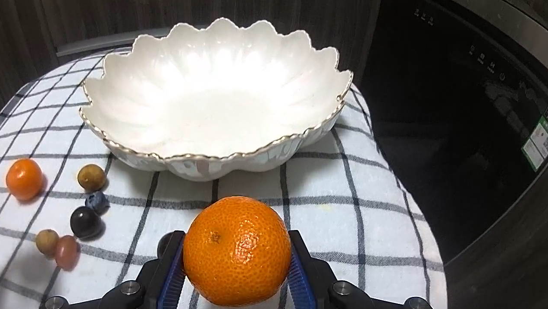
Prompt: What would you say the width of the orange fruit at 237,253 is? Reply in plain English.
Response: The true width of the orange fruit at 237,253 is 0.041 m.

Prompt: What depth does the camera see the orange fruit at 237,253 at? Reply in plain English.
Response: The distance between the lens and the orange fruit at 237,253 is 0.089 m.

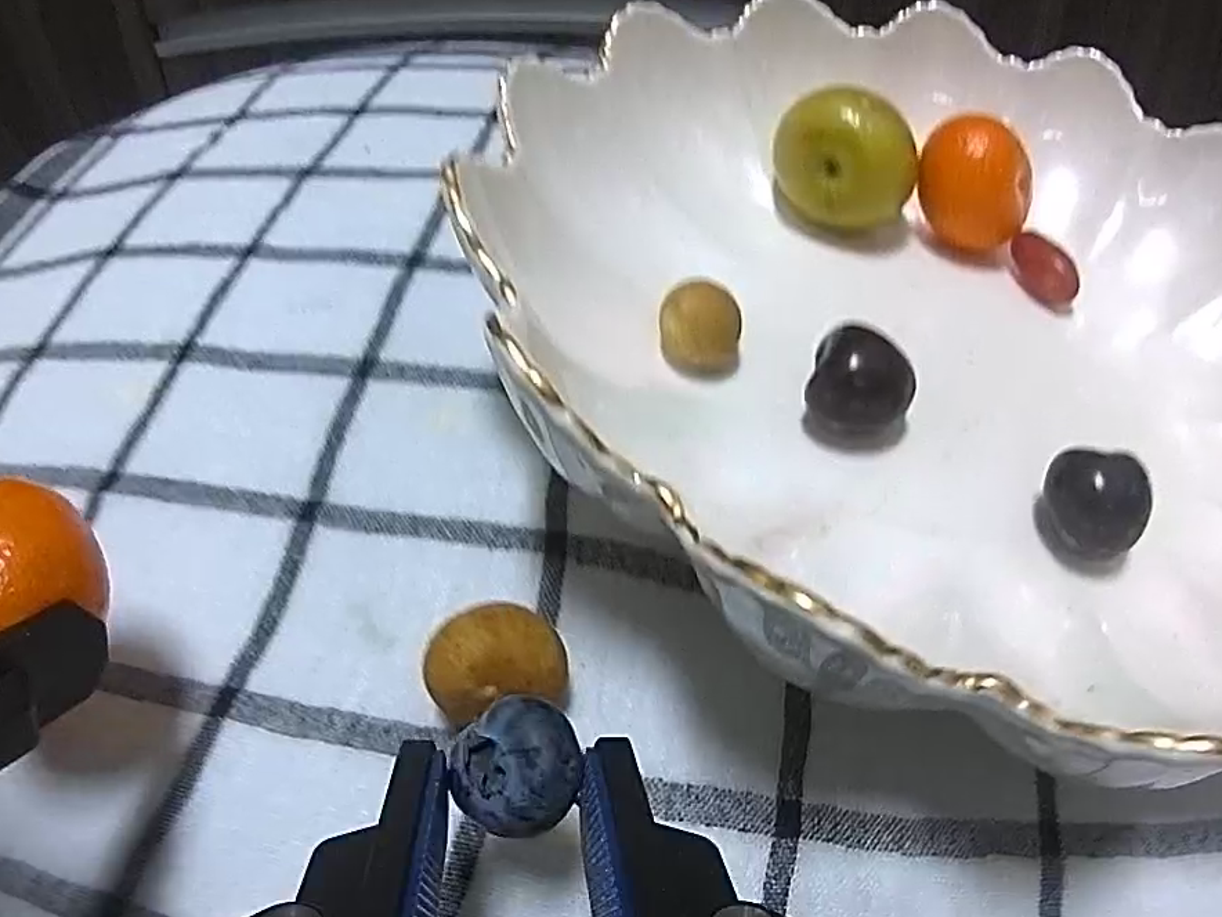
Prompt: What depth does the camera see the blueberry at 512,765 at? Reply in plain English.
Response: The distance between the lens and the blueberry at 512,765 is 0.112 m.

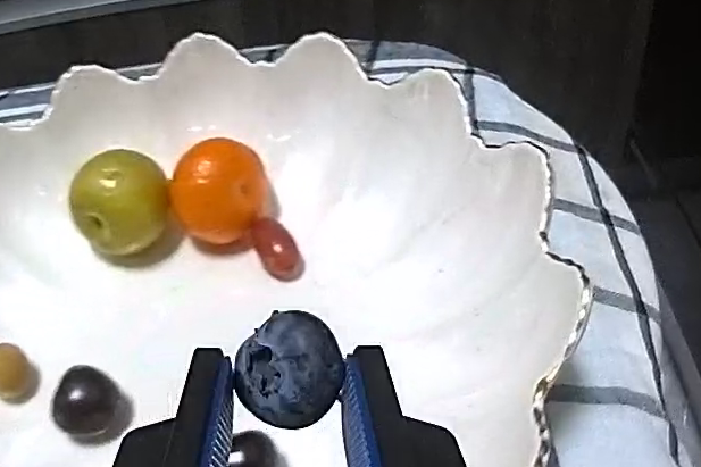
Prompt: What depth does the camera see the green fruit at 120,189 at? Reply in plain English.
Response: The distance between the lens and the green fruit at 120,189 is 0.298 m.

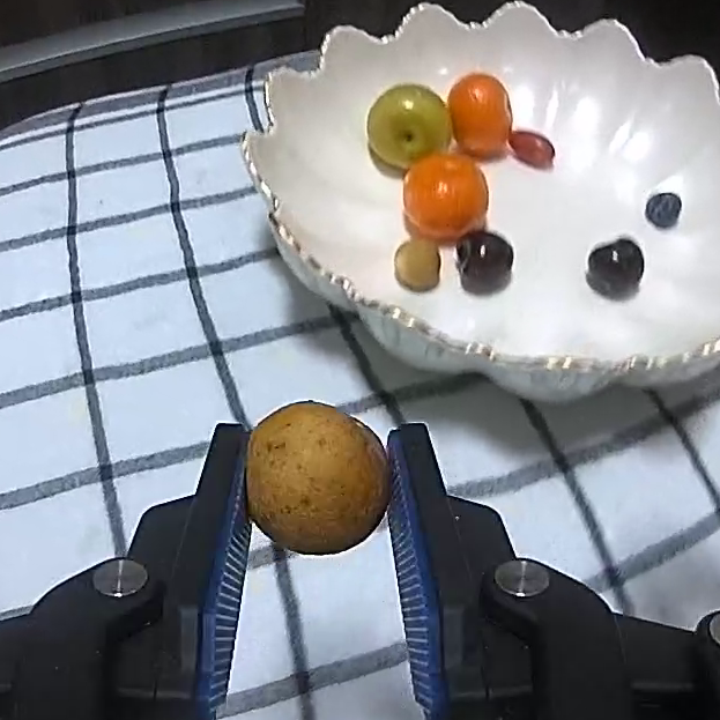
Prompt: What depth does the camera see the round yellow-brown fruit at 317,482 at? Reply in plain English.
Response: The distance between the lens and the round yellow-brown fruit at 317,482 is 0.103 m.

